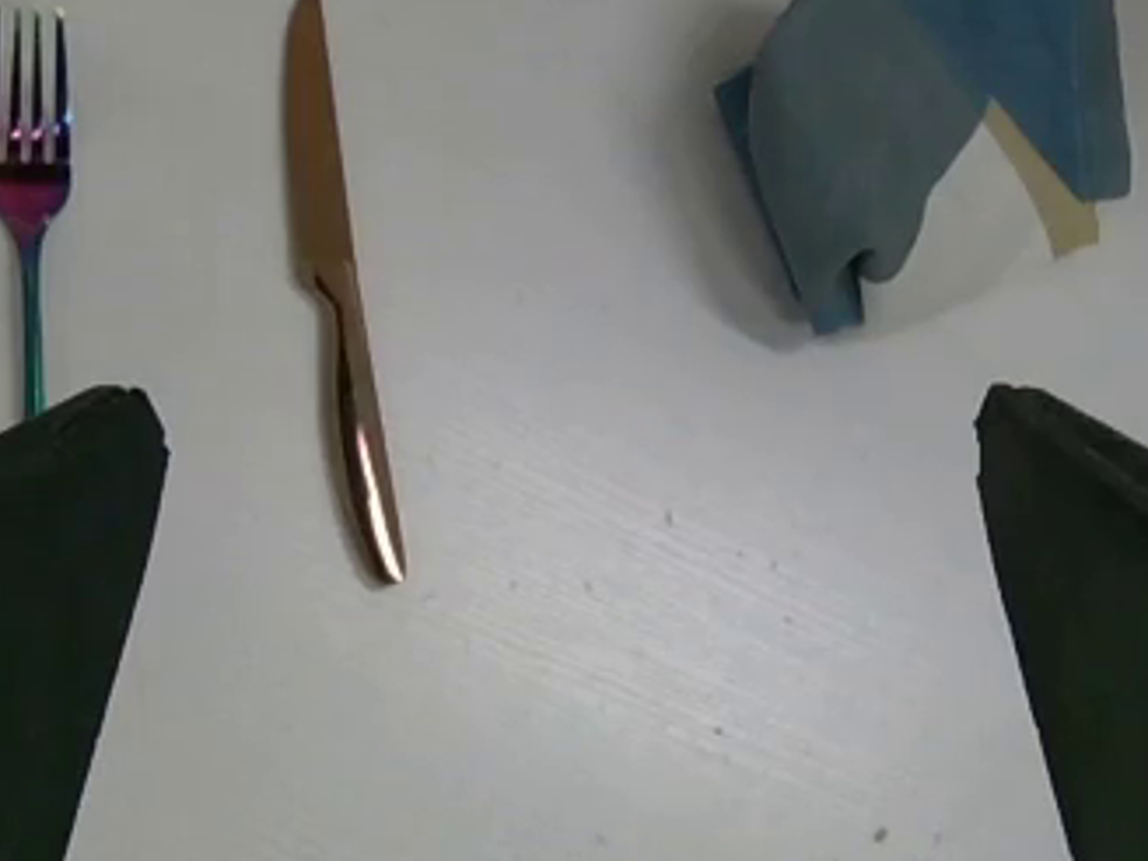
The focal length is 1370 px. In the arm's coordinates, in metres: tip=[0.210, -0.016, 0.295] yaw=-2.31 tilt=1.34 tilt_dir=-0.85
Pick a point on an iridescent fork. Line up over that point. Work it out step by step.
Iridescent fork: at (29, 82)
Spot straight below the gripper: (179, 713)
Gap right in the image ≈ -0.071 m
Gap up in the image ≈ 0.188 m
Image right, in the arm's axes = (cos(yaw), sin(yaw)) = (cos(-2.31), sin(-2.31)) = (-0.674, -0.739)
Image up, in the arm's axes = (-sin(yaw), cos(yaw)) = (0.739, -0.674)
Move = gap right * image right + gap up * image up = -0.071 * (-0.674, -0.739) + 0.188 * (0.739, -0.674) = (0.187, -0.074) m
Target = tip + move = (0.210, -0.016) + (0.187, -0.074) = (0.397, -0.090) m
Length of the move = sqrt(0.187^2 + (-0.074)^2) = 0.201 m
Lined up before the move (within 0.02 m)? 0.201 >= 0.02, so no
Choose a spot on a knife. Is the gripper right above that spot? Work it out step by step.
Knife: at (309, 99)
Spot straight below the gripper: (179, 713)
Gap right in the image ≈ 0.018 m
Gap up in the image ≈ 0.206 m
Image right, in the arm's axes = (cos(yaw), sin(yaw)) = (cos(-2.31), sin(-2.31)) = (-0.674, -0.739)
Image up, in the arm's axes = (-sin(yaw), cos(yaw)) = (0.739, -0.674)
Move = gap right * image right + gap up * image up = 0.018 * (-0.674, -0.739) + 0.206 * (0.739, -0.674) = (0.140, -0.152) m
Target = tip + move = (0.210, -0.016) + (0.140, -0.152) = (0.350, -0.168) m
Length of the move = sqrt(0.140^2 + (-0.152)^2) = 0.207 m
Lined up (within 0.02 m)? 0.207 >= 0.02, so no
